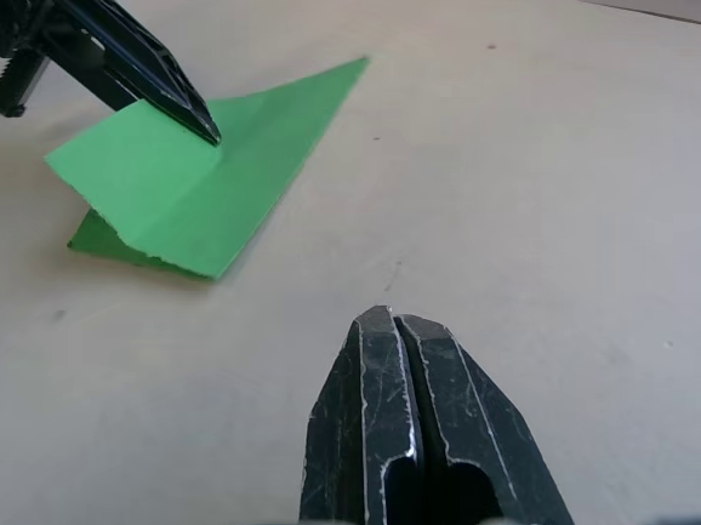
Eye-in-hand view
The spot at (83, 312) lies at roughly 0.153 m from the camera.
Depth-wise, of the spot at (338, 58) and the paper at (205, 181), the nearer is the paper at (205, 181).
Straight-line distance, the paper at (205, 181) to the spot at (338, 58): 0.090 m.
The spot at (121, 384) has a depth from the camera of 0.135 m.
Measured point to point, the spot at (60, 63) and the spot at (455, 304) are 0.164 m apart.
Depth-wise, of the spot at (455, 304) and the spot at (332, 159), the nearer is the spot at (455, 304).
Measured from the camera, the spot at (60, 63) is 0.173 m away.
